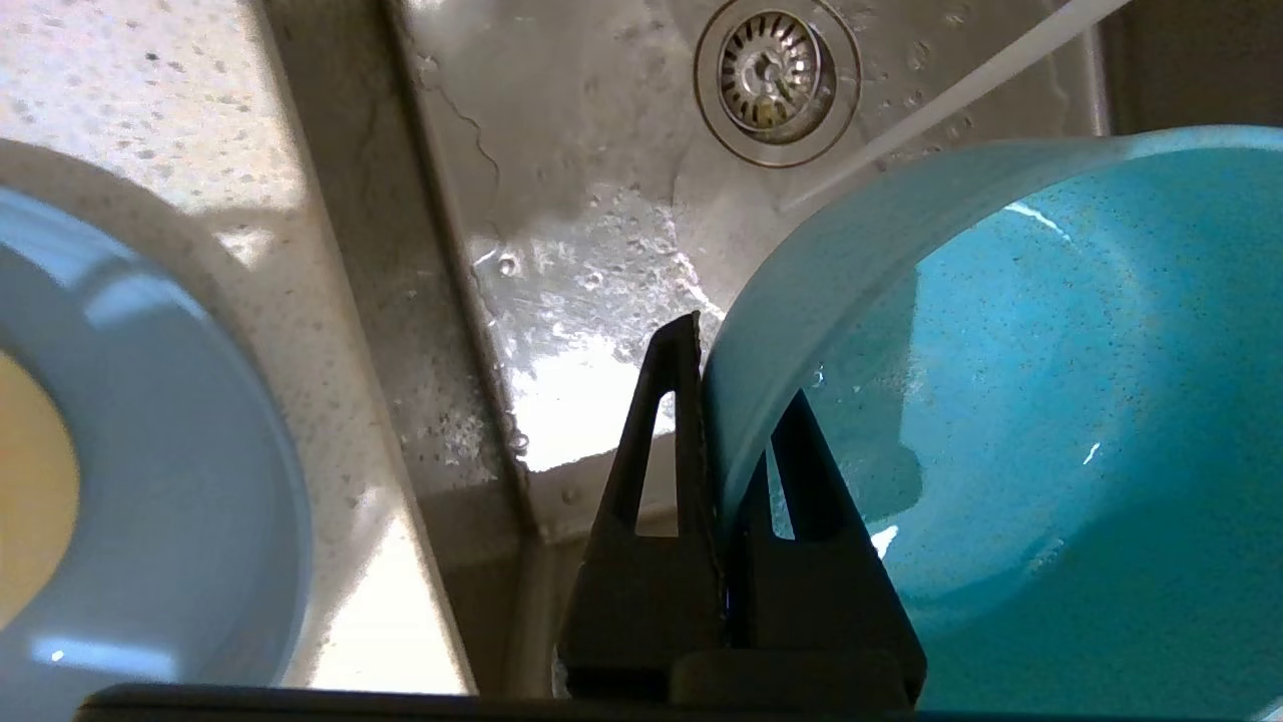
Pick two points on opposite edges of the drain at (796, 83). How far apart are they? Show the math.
Actual size ≈ 11.4 cm
Edge pixels: (696, 83), (858, 83)
Size in pixels = 858 − 696 = 162 px
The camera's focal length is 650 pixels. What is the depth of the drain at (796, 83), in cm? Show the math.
Depth = focal length × actual size ÷ size in pixels = 650 × 11.4 ÷ 162 = 45.7 cm
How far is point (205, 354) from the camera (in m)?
0.18
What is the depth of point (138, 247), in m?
0.19
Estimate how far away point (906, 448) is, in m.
0.14
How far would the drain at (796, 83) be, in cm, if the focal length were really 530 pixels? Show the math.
Depth = focal length × actual size ÷ size in pixels = 530 × 11.4 ÷ 162 = 37.3 cm
